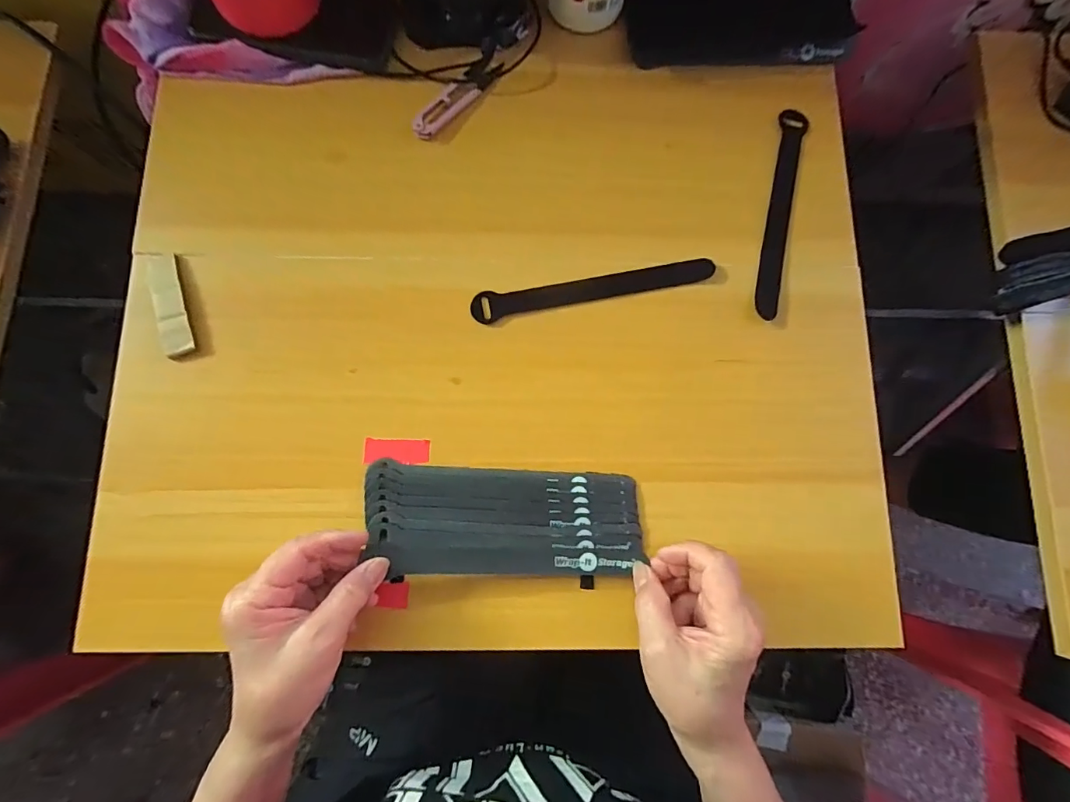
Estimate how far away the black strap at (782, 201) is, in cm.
38.7
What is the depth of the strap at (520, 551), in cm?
33.4
